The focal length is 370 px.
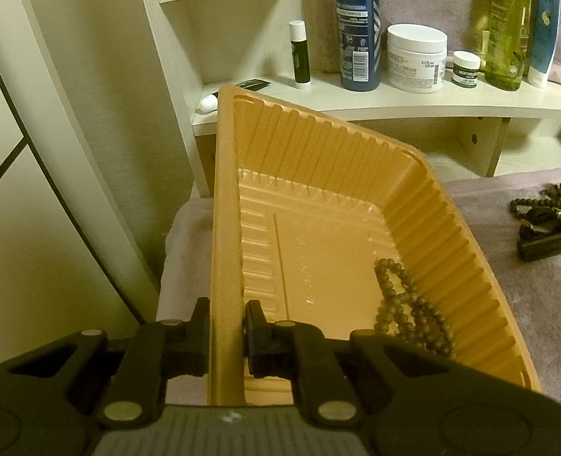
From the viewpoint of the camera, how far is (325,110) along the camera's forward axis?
32.2 centimetres

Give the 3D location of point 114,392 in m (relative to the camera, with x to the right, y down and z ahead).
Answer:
(-0.031, 0.032, 0.059)

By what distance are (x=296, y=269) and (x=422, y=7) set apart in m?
0.30

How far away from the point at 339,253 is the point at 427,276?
0.254ft

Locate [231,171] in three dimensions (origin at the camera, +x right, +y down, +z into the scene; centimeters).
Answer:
(-2.5, -2.9, 18.6)

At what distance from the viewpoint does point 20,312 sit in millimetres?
325

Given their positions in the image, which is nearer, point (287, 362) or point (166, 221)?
point (287, 362)

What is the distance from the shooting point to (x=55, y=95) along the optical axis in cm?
32.9

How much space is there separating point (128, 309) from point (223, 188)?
53.6cm

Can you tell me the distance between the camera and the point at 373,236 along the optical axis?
1.036 ft

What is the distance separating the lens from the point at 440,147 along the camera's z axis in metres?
0.43

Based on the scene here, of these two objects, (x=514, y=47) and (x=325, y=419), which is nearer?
(x=325, y=419)

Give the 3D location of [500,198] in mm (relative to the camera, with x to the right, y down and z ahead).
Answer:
(249, -31, 356)

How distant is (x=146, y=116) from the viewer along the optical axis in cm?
41.2

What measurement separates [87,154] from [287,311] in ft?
1.09

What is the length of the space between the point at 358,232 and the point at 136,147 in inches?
12.09

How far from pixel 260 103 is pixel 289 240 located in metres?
0.11

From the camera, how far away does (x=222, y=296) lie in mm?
128

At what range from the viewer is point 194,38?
0.34 m

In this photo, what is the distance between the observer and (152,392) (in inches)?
2.40

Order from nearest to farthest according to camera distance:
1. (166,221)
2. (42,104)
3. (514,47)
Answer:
(514,47)
(42,104)
(166,221)

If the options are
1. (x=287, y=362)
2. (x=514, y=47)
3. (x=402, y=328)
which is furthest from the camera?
(x=514, y=47)
